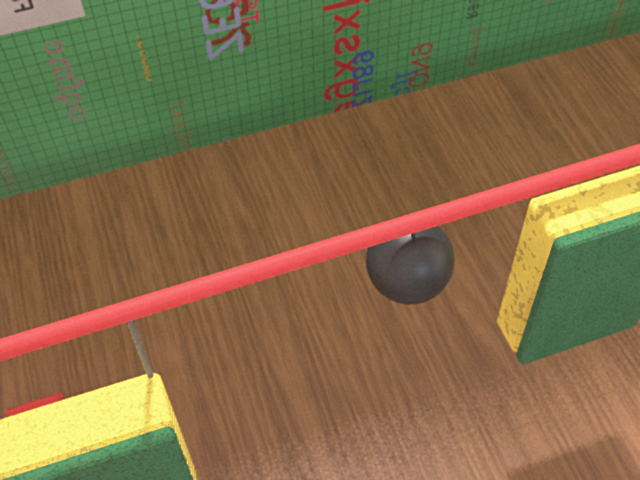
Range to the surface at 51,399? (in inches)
18.9 inches.

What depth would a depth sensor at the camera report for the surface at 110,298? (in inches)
20.9 inches.

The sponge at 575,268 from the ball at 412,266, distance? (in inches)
2.7 inches.

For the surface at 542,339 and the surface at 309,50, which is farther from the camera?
The surface at 309,50.

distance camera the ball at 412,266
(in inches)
13.0 inches.

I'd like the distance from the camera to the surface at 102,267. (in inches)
21.5 inches.

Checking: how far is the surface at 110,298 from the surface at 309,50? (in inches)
9.2 inches.

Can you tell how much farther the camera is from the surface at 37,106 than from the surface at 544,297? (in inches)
9.1 inches.

